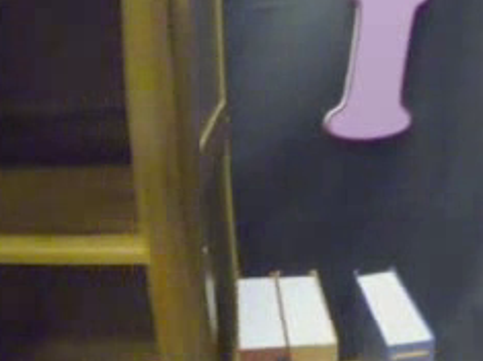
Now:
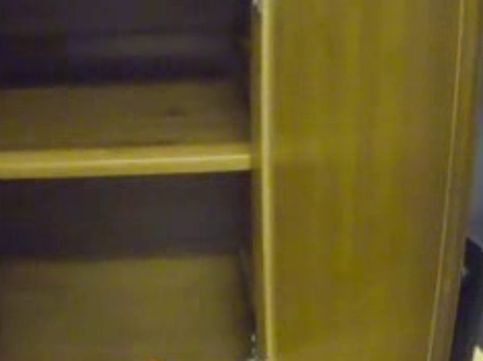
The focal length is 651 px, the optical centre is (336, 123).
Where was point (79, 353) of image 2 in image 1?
out of view
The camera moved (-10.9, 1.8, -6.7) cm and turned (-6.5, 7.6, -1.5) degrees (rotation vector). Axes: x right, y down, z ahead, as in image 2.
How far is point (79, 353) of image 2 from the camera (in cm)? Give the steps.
Match in image 1: out of view, so can't triangulate
Depth by eye ≈ 65.9 cm
